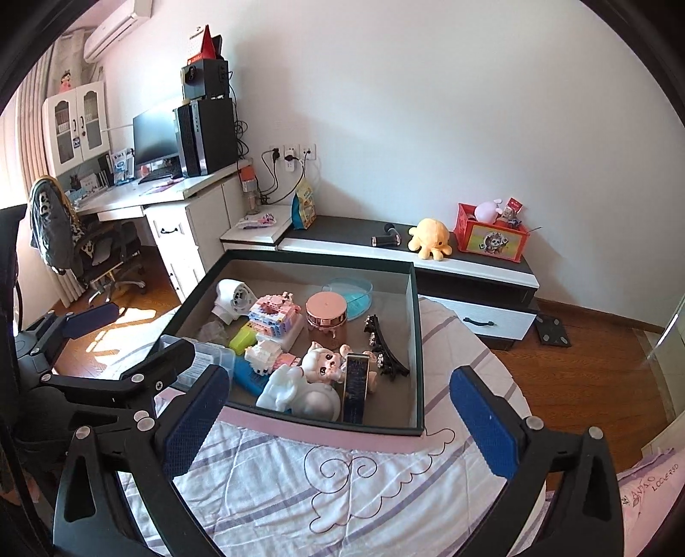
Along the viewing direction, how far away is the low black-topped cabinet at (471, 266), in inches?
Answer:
39.5 inches
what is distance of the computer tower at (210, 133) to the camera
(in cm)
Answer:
93.4 centimeters
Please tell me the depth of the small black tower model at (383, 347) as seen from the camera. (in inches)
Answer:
11.4 inches
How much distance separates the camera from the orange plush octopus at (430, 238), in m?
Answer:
1.012 meters
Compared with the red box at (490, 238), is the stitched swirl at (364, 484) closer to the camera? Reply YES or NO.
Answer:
YES
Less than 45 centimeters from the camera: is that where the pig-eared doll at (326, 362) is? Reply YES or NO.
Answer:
YES
